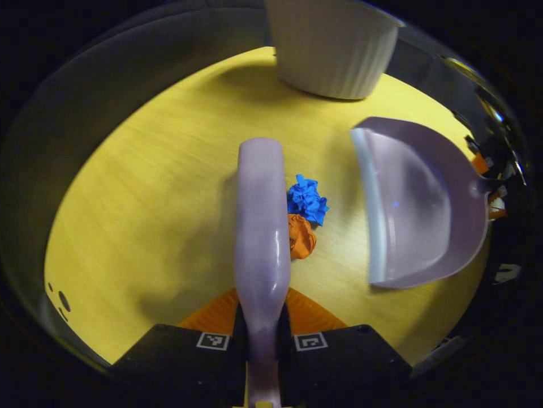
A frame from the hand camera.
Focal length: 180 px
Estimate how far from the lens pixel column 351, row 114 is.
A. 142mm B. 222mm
B.
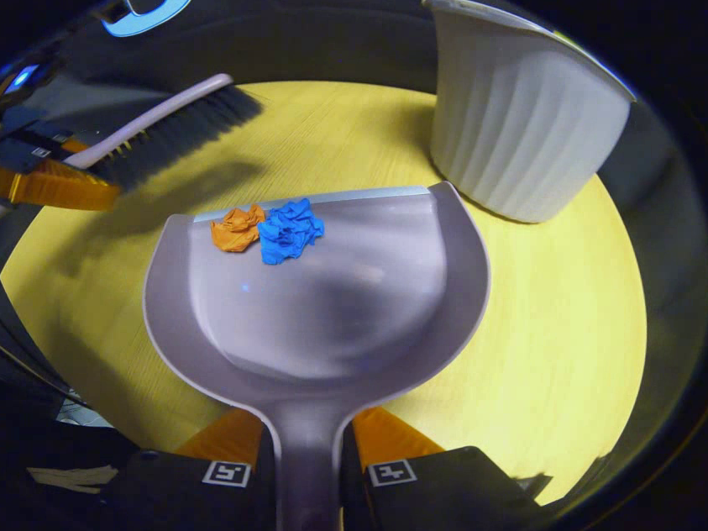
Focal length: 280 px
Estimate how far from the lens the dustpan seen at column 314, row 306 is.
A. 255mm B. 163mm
B.
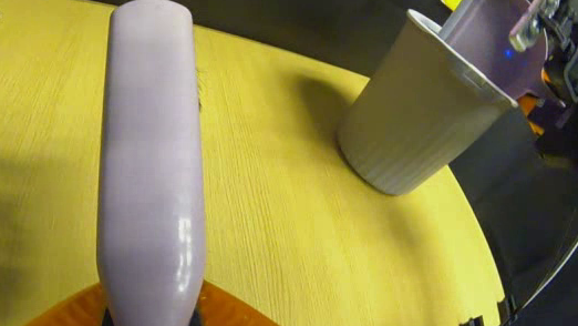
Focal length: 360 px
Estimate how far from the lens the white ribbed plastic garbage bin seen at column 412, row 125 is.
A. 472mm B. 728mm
A.
